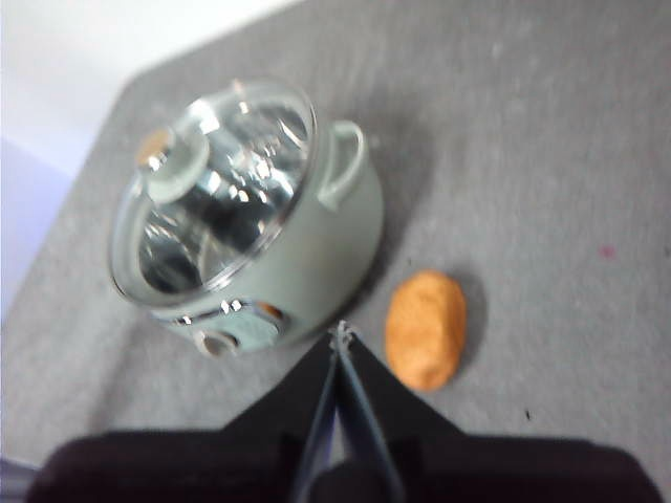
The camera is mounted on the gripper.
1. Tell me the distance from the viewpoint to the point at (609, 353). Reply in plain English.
The distance from the camera to the point at (609, 353) is 32.1 centimetres.
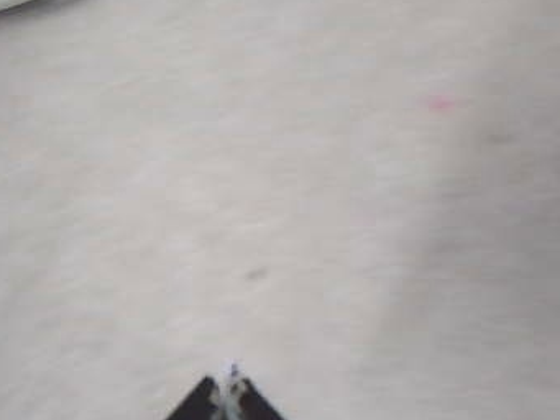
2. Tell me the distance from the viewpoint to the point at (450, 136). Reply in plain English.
The distance from the camera to the point at (450, 136) is 40.2 centimetres.
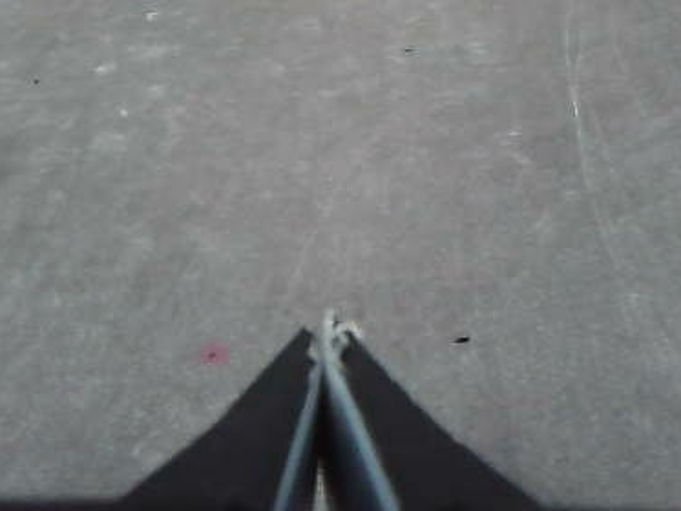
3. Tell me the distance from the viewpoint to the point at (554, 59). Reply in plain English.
The distance from the camera to the point at (554, 59) is 46.8 centimetres.
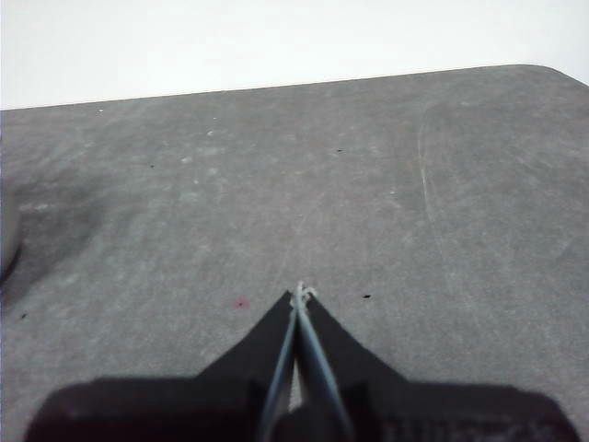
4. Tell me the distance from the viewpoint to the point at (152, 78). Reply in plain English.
The distance from the camera to the point at (152, 78) is 72.2 centimetres.
